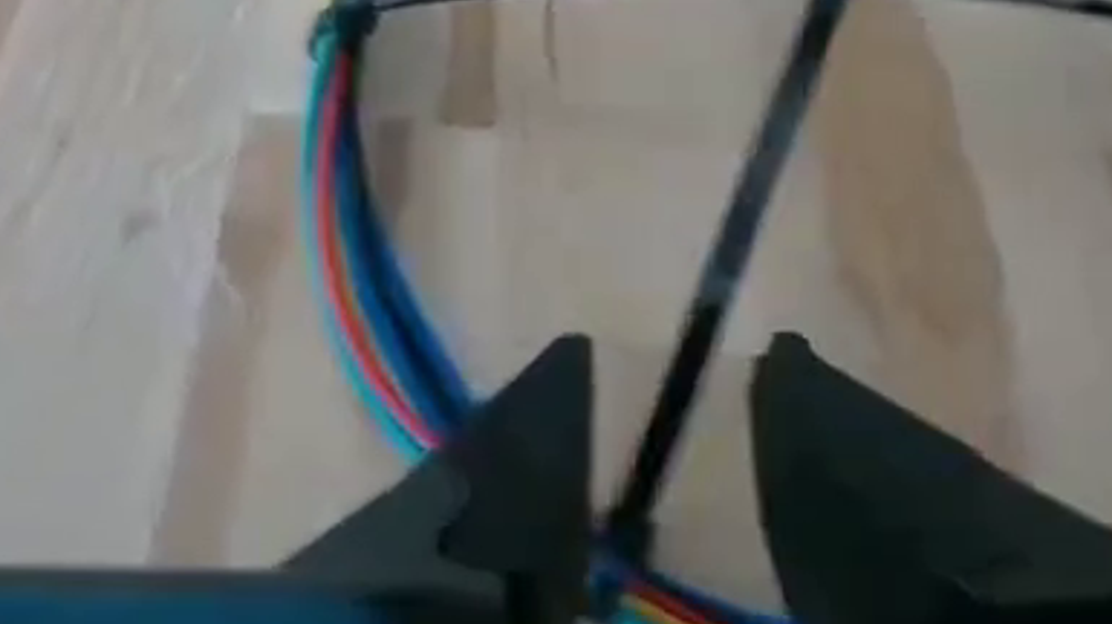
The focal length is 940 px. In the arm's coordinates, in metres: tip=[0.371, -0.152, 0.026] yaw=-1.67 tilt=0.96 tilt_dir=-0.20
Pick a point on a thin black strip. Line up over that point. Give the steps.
Thin black strip: at (625, 524)
Spot straight below the gripper: (616, 479)
Gap right in the picture: about 0.002 m
Gap up in the picture: about -0.006 m
Picture right, in the arm's axes = (cos(yaw), sin(yaw)) = (cos(-1.67), sin(-1.67)) = (-0.099, -0.995)
Picture up, in the arm's axes = (-sin(yaw), cos(yaw)) = (0.995, -0.099)
Move = gap right * picture right + gap up * picture up = 0.002 * (-0.099, -0.995) + (-0.006) * (0.995, -0.099) = (-0.006, -0.001) m
Target = tip + move = (0.371, -0.152) + (-0.006, -0.001) = (0.365, -0.153) m
Distance to move = sqrt((-0.006)^2 + (-0.001)^2) = 0.006 m
Lined up before moving (within 0.02 m)? 0.006 < 0.02, so yes
